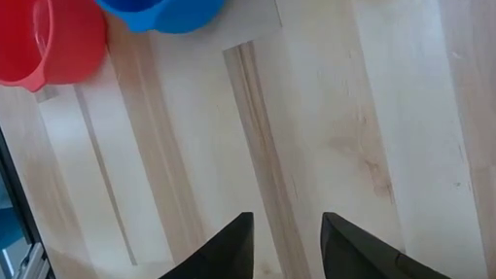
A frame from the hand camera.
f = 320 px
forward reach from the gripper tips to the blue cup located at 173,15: 3.7 in
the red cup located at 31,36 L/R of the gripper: left
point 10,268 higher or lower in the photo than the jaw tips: lower
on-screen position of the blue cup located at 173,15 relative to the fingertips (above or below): above
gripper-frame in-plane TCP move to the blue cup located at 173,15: left 2.2 in, up 3.0 in
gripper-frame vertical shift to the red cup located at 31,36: up 2.7 in
